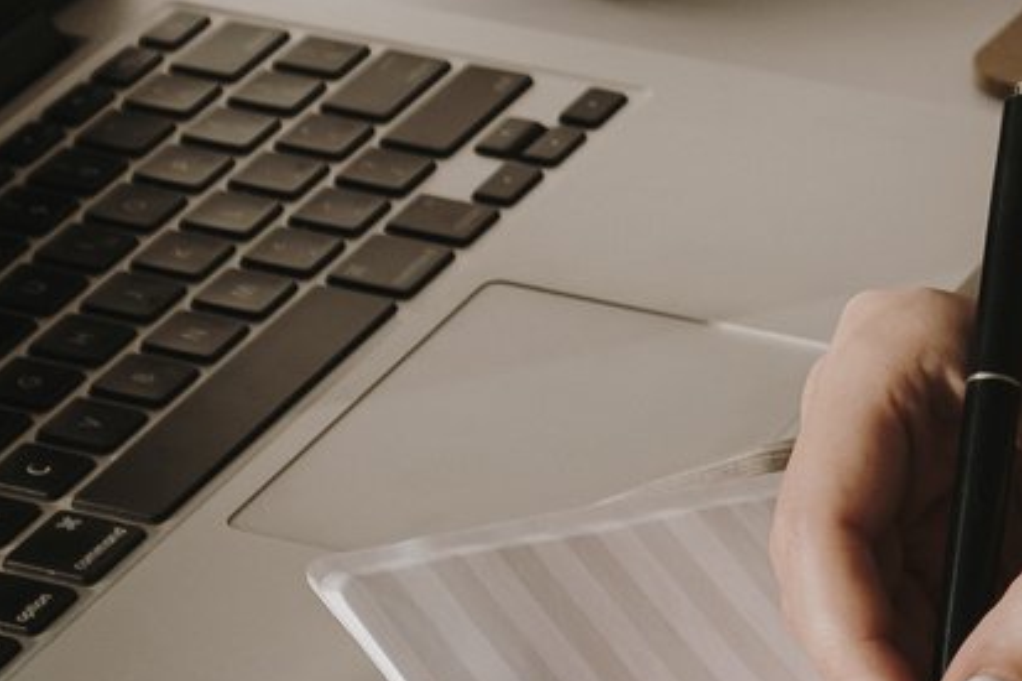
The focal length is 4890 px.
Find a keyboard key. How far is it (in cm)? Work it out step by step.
Position in the image: (236, 402)
Endpoints: (87, 511), (429, 243)
Apparent span = √((429 − 87)² + (511 − 243)²) = 434 px
Actual span ≈ 7.3 cm
Depth = focal length × actual span ÷ apparent span = 4890 × 7.3 ÷ 434 = 82.3 cm
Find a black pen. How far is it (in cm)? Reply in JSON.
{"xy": [998, 380], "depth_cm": 78.2}
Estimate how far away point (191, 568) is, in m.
0.789
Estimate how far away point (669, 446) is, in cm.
83.4
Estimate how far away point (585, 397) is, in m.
0.846
